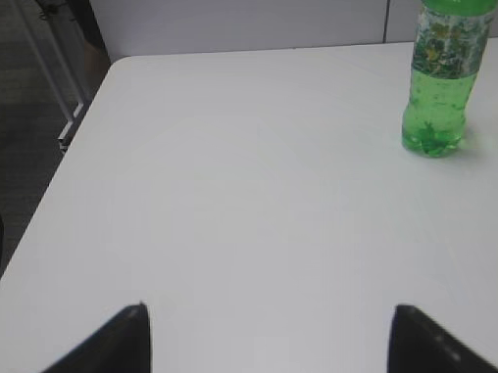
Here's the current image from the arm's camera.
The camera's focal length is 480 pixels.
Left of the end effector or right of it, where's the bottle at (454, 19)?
right
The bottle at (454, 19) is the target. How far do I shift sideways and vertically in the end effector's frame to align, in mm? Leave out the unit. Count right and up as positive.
(143, 82)
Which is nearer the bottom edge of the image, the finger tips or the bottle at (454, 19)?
the finger tips
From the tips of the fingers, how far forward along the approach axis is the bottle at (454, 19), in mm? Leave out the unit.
294
